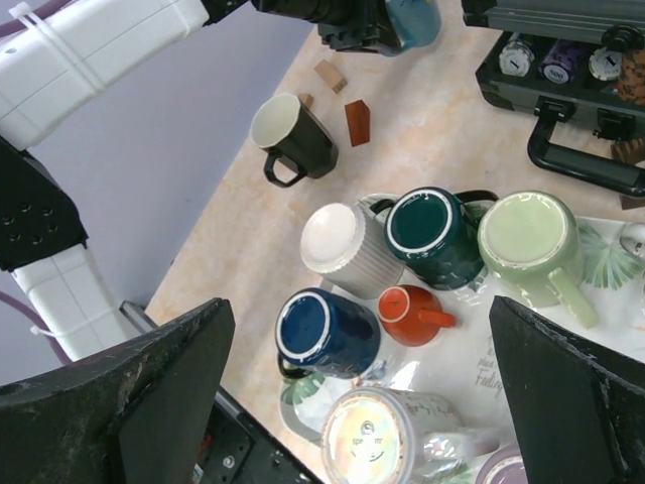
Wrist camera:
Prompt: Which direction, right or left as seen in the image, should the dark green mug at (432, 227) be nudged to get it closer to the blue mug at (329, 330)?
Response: left

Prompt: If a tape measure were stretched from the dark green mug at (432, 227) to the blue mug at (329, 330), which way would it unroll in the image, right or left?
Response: left

